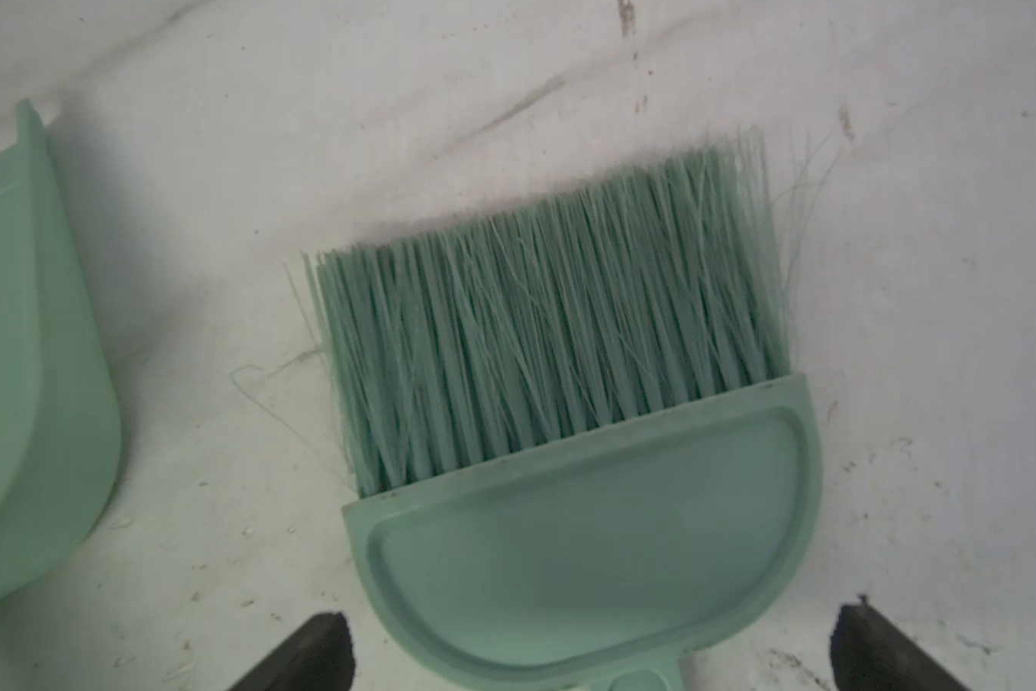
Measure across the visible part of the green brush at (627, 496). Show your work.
Physical span ≈ 12.2 cm
Edge pixels: (353, 552), (820, 457)
Span in pixels = √((820 − 353)² + (552 − 457)²) = 477 px
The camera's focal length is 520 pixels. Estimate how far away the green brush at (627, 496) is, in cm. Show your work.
Depth = focal length × physical span ÷ span in pixels = 520 × 12.2 ÷ 477 = 13.3 cm
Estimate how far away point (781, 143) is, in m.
0.152
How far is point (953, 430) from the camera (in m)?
0.136
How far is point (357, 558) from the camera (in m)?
0.132
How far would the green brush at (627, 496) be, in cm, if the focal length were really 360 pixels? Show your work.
Depth = focal length × physical span ÷ span in pixels = 360 × 12.2 ÷ 477 = 9.2 cm
